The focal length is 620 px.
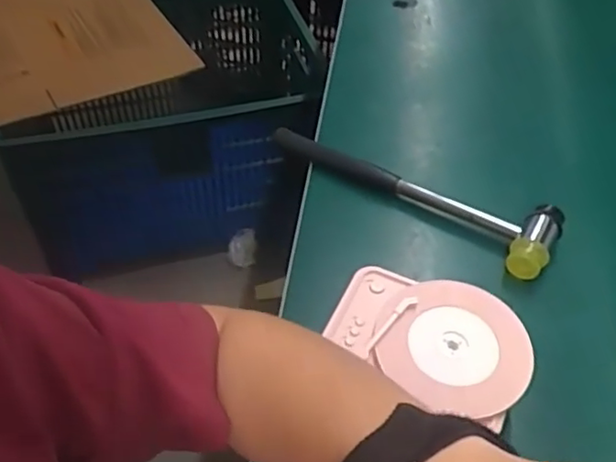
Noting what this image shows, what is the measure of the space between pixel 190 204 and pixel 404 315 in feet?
3.247

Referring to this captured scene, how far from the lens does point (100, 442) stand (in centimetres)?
28.4

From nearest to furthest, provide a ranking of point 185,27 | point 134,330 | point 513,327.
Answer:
point 134,330
point 513,327
point 185,27

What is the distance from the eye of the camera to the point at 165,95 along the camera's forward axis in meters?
1.688

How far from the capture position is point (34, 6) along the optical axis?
4.343 feet

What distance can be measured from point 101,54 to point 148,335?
1111 millimetres

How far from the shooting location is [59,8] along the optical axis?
1308 mm

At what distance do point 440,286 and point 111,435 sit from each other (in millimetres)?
244

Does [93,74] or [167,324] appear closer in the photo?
[167,324]

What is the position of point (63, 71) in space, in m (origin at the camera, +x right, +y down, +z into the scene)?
(-0.493, -0.323, 1.256)

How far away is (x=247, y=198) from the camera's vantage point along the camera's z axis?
1.357 meters

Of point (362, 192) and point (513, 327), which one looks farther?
point (362, 192)

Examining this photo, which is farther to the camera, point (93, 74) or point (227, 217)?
point (227, 217)

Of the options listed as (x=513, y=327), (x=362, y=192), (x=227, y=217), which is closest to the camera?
(x=513, y=327)

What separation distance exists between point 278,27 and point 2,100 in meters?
0.696

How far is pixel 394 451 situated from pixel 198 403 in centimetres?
13.0

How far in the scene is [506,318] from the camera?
419 millimetres

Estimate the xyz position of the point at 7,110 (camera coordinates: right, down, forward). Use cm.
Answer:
(-55.4, -22.3, 114.9)

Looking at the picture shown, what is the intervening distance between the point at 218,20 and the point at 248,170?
53.4cm

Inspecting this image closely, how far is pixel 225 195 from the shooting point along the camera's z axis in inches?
53.14

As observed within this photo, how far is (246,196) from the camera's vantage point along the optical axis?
1.353 metres

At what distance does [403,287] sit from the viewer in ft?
1.458

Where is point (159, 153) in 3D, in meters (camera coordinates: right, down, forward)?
(-0.287, -0.149, 1.200)
